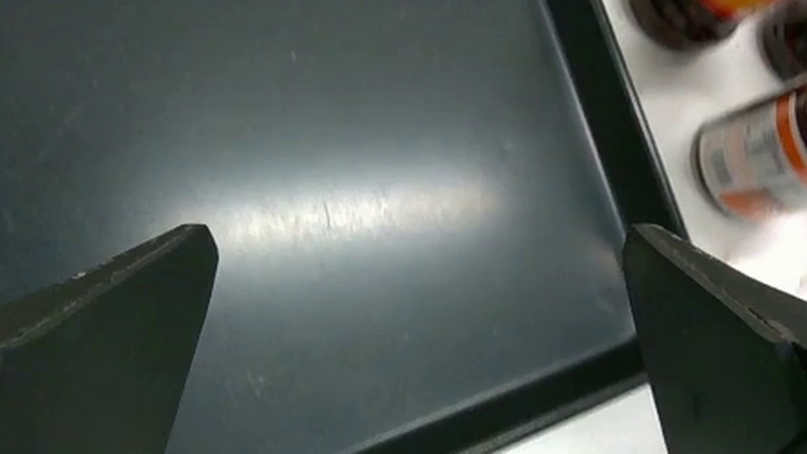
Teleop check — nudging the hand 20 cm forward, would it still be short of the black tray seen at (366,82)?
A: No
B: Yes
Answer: A
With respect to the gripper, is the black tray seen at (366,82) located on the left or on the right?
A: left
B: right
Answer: A
